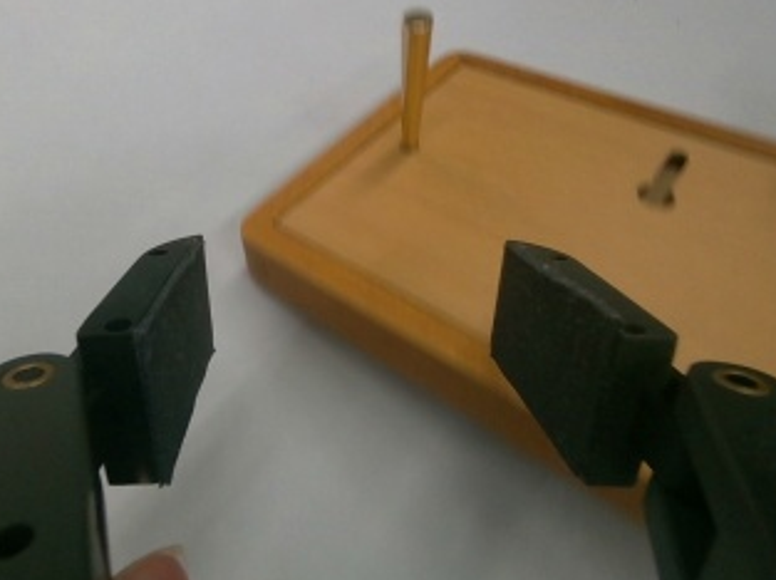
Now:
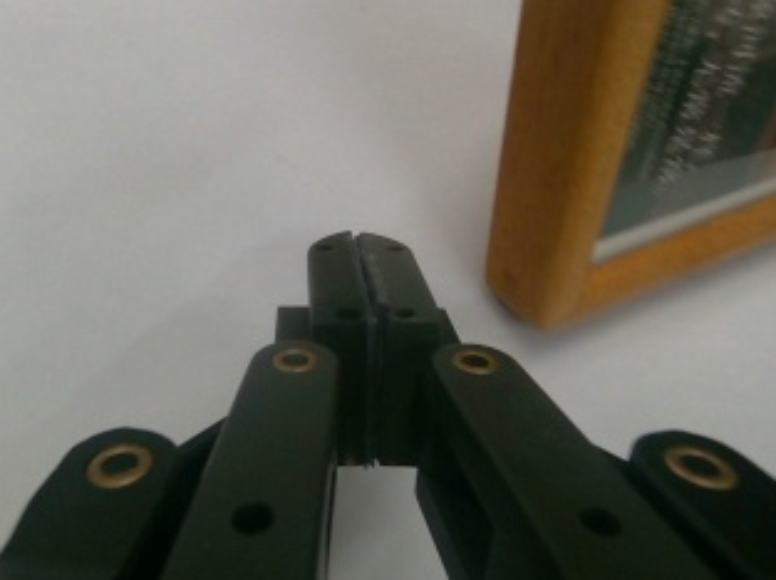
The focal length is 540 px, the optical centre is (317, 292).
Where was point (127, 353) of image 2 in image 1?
hidden
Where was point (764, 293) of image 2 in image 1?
hidden
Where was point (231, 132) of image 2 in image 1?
[194, 190]
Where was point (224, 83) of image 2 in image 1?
[187, 145]
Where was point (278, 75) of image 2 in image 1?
[236, 137]
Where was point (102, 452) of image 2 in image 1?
on the gripper
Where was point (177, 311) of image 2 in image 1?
hidden
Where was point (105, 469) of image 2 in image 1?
on the gripper
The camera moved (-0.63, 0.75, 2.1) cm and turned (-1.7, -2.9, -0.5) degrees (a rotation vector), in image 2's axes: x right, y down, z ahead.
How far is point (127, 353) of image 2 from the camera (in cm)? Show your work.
Same point in image 1: hidden, so can't triangulate
Estimated depth ~ 12.1 cm
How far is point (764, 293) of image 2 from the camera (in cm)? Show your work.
Same point in image 1: hidden, so can't triangulate
Estimated depth ~ 14.8 cm
